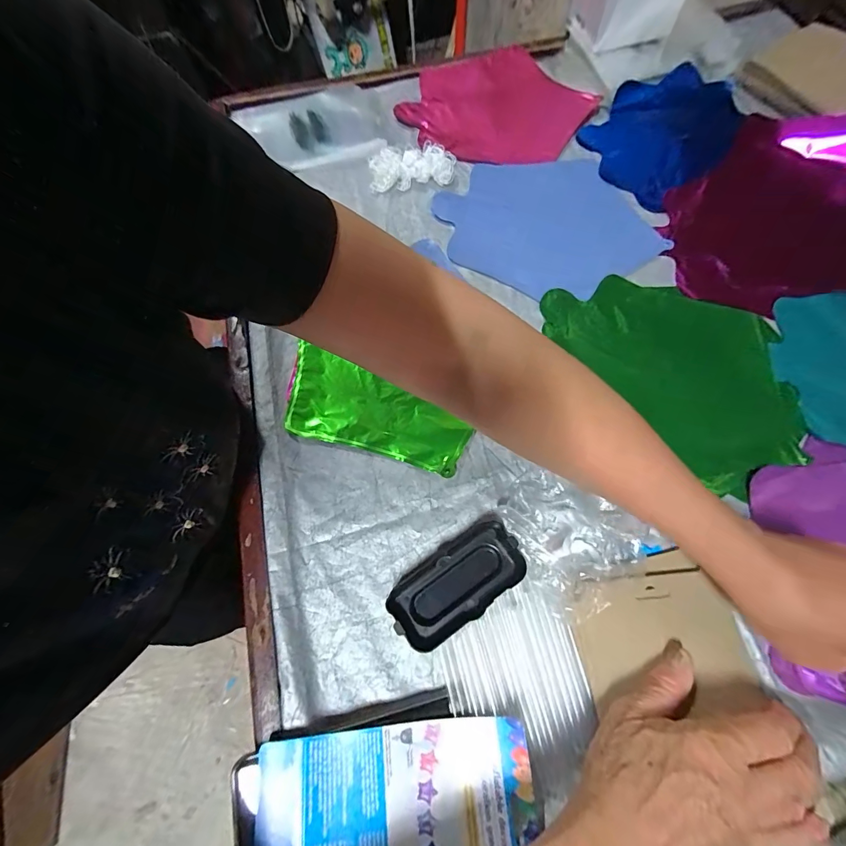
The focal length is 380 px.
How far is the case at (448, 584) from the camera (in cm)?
30.9
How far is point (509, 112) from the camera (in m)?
0.515
